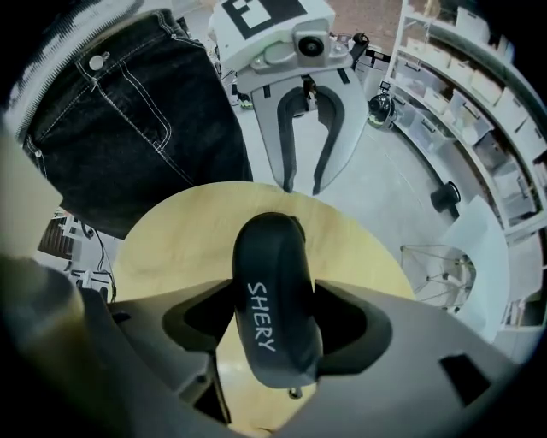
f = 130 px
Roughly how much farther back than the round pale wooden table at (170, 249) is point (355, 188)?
~0.761 m.
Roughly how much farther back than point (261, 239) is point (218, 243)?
~0.062 m.
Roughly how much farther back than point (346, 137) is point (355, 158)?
~0.937 m.
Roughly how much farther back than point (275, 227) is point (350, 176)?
~0.866 m.
